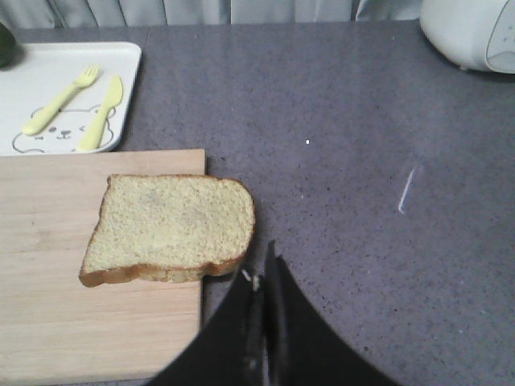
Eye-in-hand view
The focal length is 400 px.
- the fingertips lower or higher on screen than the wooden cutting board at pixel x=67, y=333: higher
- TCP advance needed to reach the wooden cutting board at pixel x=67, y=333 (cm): 14.7
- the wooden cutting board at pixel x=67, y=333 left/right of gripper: left
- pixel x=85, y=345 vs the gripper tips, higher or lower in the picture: lower
